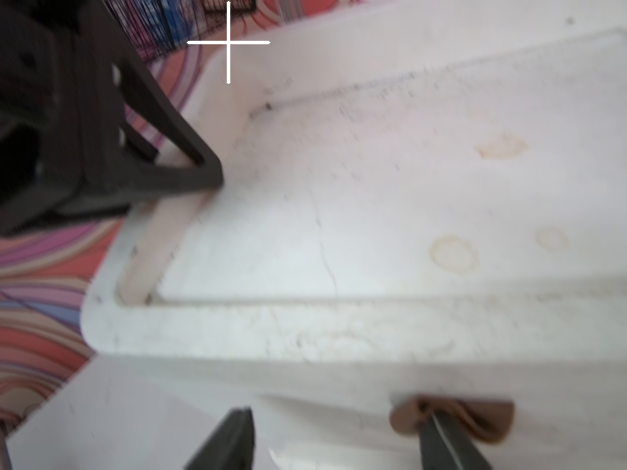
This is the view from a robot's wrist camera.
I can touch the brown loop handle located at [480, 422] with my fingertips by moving 40 mm right, 10 mm up and 5 mm back.
